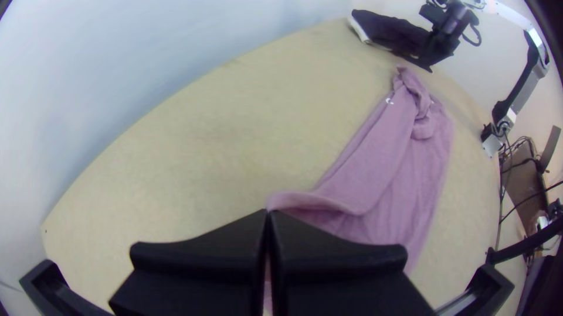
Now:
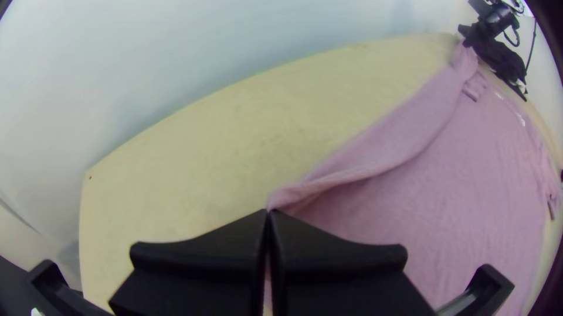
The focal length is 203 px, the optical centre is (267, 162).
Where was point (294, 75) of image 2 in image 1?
[168, 114]
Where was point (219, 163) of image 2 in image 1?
[124, 204]
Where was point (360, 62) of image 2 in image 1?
[225, 85]
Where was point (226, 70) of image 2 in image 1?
[119, 118]
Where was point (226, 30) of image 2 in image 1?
[112, 86]
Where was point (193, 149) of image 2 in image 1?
[107, 195]
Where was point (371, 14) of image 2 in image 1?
[248, 25]
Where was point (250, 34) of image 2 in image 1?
[132, 83]
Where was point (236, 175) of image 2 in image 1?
[135, 211]
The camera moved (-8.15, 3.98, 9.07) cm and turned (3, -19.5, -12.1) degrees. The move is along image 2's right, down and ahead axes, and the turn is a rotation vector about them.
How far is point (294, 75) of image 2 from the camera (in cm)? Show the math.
In image 1: (168, 114)
Lens distortion: too large to triangulate
Depth ≈ 29.2 cm
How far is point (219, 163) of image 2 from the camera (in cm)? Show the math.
In image 1: (124, 204)
Lens distortion: too large to triangulate
Depth ≈ 21.6 cm
